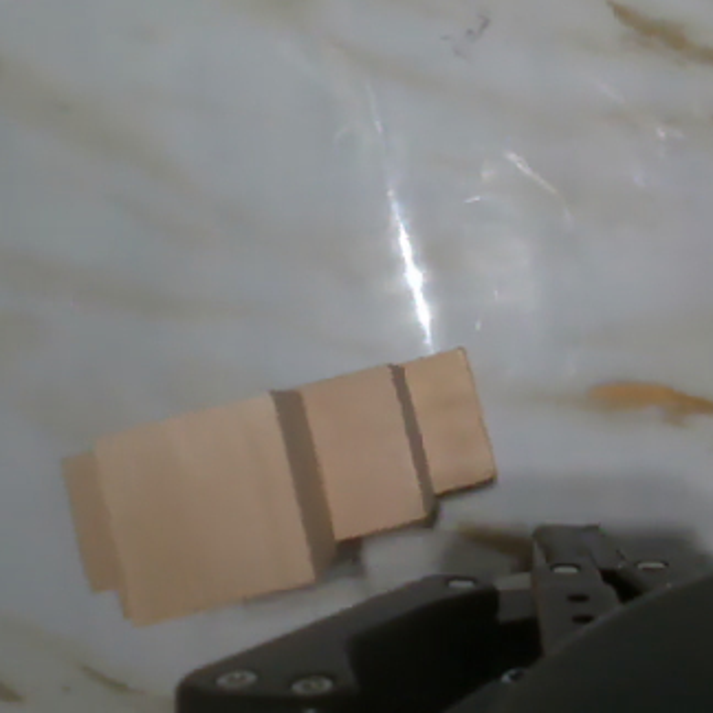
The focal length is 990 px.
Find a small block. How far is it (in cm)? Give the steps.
Position in the image: (366, 439)
Edge pixels: (346, 376), (389, 528)
Apparent size = sqrt((389 - 346)**2 + (528 - 376)**2) = 158 px
Real size ~ 4.9 cm
Depth = focal length * real size / apparent size = 990 * 4.9 / 158 = 30.7 cm
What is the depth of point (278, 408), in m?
0.270
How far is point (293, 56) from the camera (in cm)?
41.2
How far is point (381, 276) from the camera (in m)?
0.403
